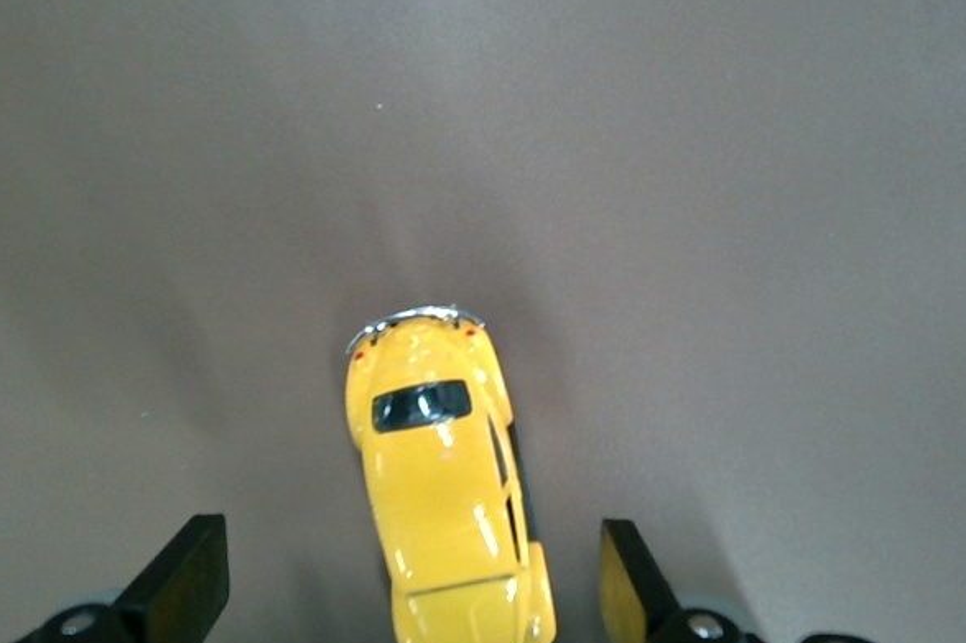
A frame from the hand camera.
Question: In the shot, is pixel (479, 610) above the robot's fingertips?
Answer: No.

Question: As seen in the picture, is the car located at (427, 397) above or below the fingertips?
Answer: Above.

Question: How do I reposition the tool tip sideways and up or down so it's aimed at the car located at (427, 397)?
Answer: Right by 0.2 cm, up by 3.3 cm.

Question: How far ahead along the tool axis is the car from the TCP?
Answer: Around 1.1 cm.

